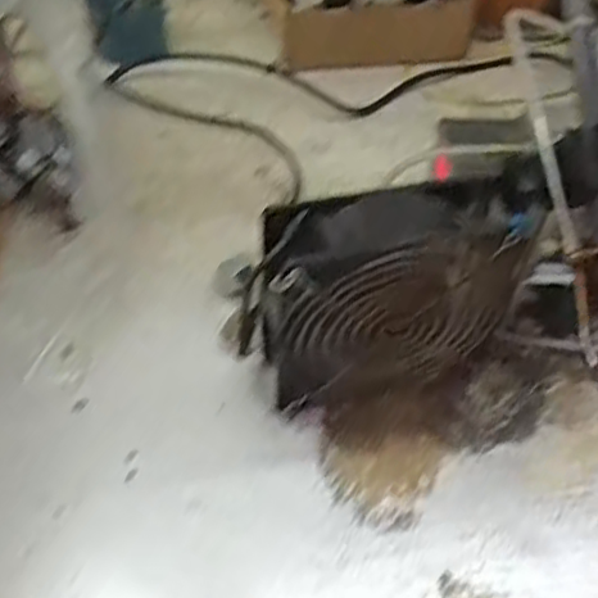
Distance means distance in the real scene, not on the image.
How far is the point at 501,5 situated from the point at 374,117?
0.192 meters

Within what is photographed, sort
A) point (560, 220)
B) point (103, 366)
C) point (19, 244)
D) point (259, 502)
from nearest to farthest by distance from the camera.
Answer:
point (560, 220) → point (259, 502) → point (103, 366) → point (19, 244)

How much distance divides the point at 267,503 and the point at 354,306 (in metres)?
0.111

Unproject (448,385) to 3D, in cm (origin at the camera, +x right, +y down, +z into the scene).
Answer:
(8.5, 4.9, 45.2)

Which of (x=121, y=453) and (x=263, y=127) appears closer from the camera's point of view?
(x=121, y=453)

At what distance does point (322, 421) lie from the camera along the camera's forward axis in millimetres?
436

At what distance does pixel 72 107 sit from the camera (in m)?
0.509

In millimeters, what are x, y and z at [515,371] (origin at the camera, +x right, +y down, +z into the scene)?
(124, 42, 459)

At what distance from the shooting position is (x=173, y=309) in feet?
1.560

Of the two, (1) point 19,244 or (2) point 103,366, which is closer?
(2) point 103,366

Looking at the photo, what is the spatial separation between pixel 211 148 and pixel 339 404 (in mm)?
241

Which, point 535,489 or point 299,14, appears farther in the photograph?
point 299,14

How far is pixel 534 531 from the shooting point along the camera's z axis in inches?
15.65

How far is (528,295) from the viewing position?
44.6cm

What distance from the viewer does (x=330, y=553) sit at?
1.268 ft

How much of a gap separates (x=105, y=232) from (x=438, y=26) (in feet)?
1.034

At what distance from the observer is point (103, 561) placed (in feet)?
1.249

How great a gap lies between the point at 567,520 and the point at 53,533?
0.253 metres

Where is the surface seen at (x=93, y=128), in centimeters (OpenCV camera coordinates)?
(-13.3, -11.0, 51.7)

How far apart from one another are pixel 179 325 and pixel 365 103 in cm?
25.2

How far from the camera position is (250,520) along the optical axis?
0.395 metres

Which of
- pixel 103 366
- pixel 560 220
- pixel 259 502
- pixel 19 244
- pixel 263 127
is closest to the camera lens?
pixel 560 220

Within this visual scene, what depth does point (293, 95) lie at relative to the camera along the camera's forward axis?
601 mm
